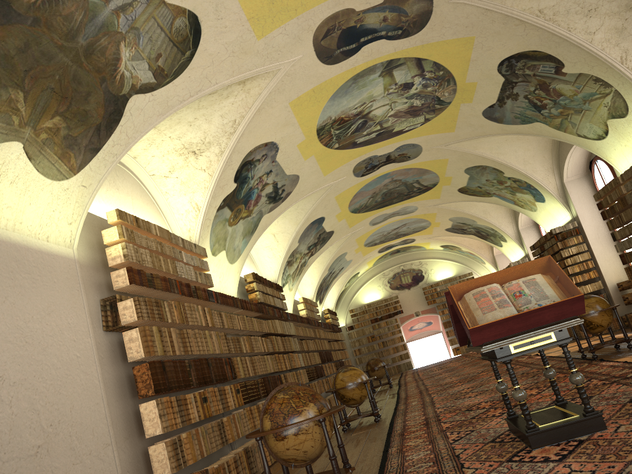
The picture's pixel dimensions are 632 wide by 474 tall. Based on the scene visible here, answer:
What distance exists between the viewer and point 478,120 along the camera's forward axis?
15857mm

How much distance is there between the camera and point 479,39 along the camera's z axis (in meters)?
11.8

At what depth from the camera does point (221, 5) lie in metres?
8.34

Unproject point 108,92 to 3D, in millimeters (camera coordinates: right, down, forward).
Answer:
(-2990, -2241, 7878)

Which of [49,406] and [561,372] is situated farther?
[561,372]

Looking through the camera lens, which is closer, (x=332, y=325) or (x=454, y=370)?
(x=454, y=370)

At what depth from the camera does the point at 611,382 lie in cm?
841

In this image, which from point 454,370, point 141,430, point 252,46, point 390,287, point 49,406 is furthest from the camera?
point 390,287

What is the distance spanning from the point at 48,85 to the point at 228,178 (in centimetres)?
593

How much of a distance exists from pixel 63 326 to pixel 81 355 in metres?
0.49

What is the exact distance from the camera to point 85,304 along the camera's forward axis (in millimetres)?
7898

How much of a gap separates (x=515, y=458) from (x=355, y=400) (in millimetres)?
7418

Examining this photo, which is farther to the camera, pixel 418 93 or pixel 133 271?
pixel 418 93

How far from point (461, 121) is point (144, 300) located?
1115cm

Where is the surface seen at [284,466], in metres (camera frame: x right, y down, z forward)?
(-0.41, 2.81, 7.04)

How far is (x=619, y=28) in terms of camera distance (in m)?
11.1

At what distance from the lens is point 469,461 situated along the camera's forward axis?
6167 mm

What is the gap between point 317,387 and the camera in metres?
20.5

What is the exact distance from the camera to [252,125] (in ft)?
38.9

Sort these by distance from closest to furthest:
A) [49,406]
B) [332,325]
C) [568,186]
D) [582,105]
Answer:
[49,406], [582,105], [568,186], [332,325]

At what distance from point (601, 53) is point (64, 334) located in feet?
37.3

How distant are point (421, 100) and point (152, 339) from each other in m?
9.68

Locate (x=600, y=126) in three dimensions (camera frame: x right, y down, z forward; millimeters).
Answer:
(7166, -3063, 13767)
